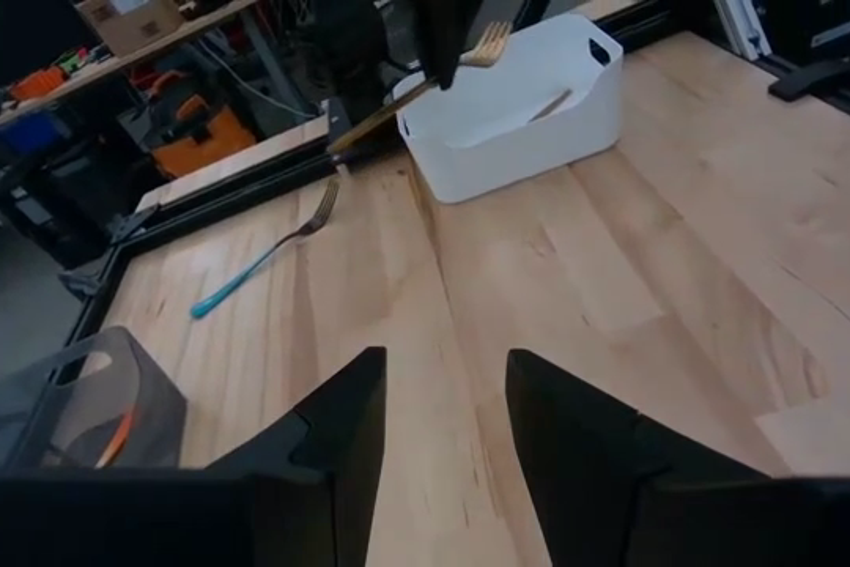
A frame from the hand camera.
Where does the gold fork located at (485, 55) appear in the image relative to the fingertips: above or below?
The gold fork located at (485, 55) appears above the fingertips in the image.
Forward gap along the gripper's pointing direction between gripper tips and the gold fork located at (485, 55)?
14.1 inches from the fingertips.
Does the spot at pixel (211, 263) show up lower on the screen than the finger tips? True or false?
False.
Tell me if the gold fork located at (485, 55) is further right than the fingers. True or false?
true
